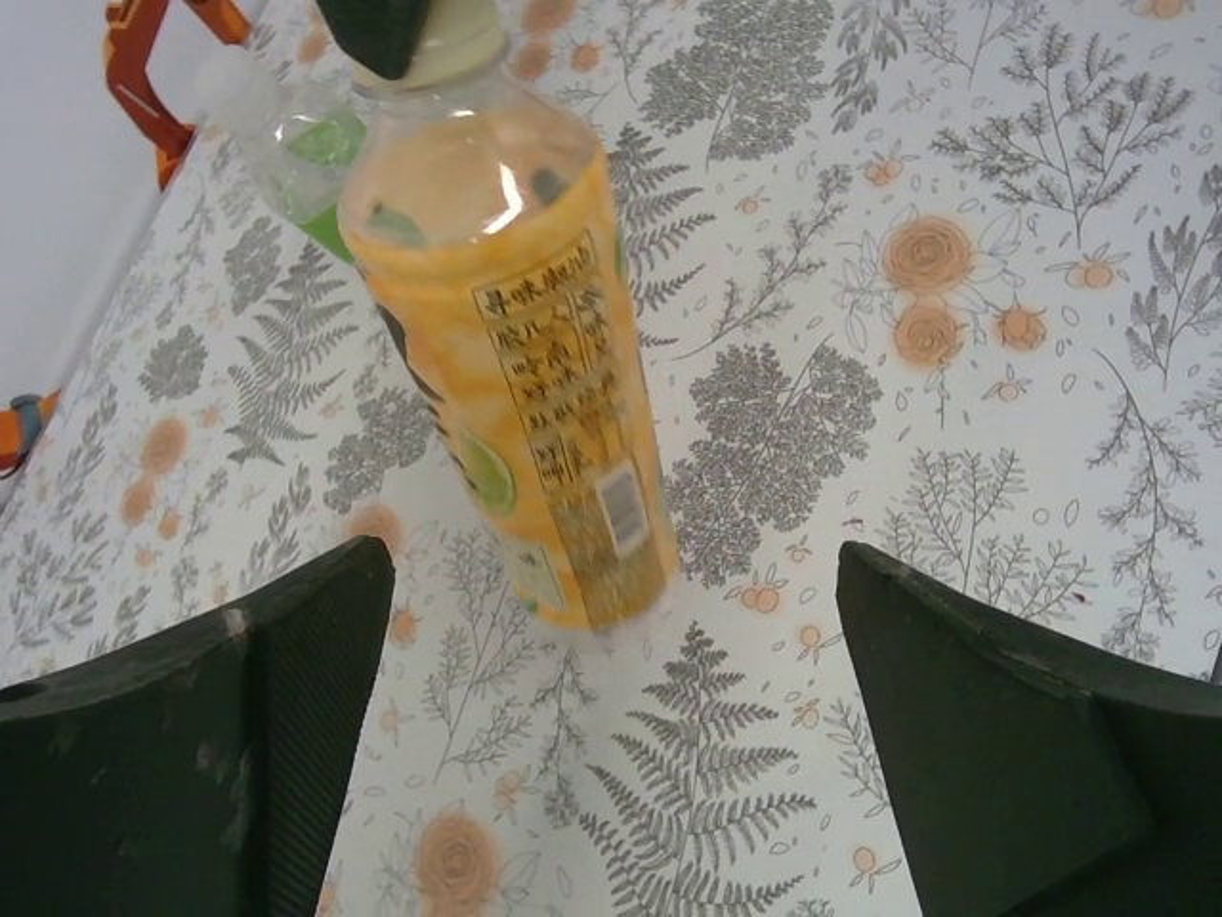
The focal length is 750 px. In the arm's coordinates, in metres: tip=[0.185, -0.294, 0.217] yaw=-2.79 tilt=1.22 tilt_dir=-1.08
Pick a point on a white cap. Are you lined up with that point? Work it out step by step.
White cap: at (464, 39)
Going straight down, the gripper lands at: (778, 640)
Error right in the image ≈ -0.008 m
Error up in the image ≈ 0.085 m
Image right, in the arm's axes = (cos(yaw), sin(yaw)) = (cos(-2.79), sin(-2.79)) = (-0.939, -0.344)
Image up, in the arm's axes = (-sin(yaw), cos(yaw)) = (0.344, -0.939)
Move = error right × image right + error up × image up = -0.008 × (-0.939, -0.344) + 0.085 × (0.344, -0.939) = (0.037, -0.077) m
Target = tip + move = (0.185, -0.294) + (0.037, -0.077) = (0.222, -0.371) m
Distance to move = √(0.037² + (-0.077)²) = 0.085 m
Lined up (within 0.02 m)? 0.085 ≥ 0.02, so no
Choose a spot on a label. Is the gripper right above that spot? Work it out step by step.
Label: at (520, 319)
Going straight down, the gripper lands at: (778, 640)
Error right in the image ≈ -0.017 m
Error up in the image ≈ 0.051 m
Image right, in the arm's axes = (cos(yaw), sin(yaw)) = (cos(-2.79), sin(-2.79)) = (-0.939, -0.344)
Image up, in the arm's axes = (-sin(yaw), cos(yaw)) = (0.344, -0.939)
Move = error right × image right + error up × image up = -0.017 × (-0.939, -0.344) + 0.051 × (0.344, -0.939) = (0.034, -0.042) m
Target = tip + move = (0.185, -0.294) + (0.034, -0.042) = (0.219, -0.336) m
Distance to move = √(0.034² + (-0.042)²) = 0.054 m
Lined up (within 0.02 m)? 0.054 ≥ 0.02, so no
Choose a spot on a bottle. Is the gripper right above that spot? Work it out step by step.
Bottle: at (478, 211)
Going straight down, the gripper lands at: (778, 640)
Error right in the image ≈ -0.017 m
Error up in the image ≈ 0.065 m
Image right, in the arm's axes = (cos(yaw), sin(yaw)) = (cos(-2.79), sin(-2.79)) = (-0.939, -0.344)
Image up, in the arm's axes = (-sin(yaw), cos(yaw)) = (0.344, -0.939)
Move = error right × image right + error up × image up = -0.017 × (-0.939, -0.344) + 0.065 × (0.344, -0.939) = (0.038, -0.055) m
Target = tip + move = (0.185, -0.294) + (0.038, -0.055) = (0.223, -0.349) m
Distance to move = √(0.038² + (-0.055)²) = 0.067 m
Lined up (within 0.02 m)? 0.067 ≥ 0.02, so no
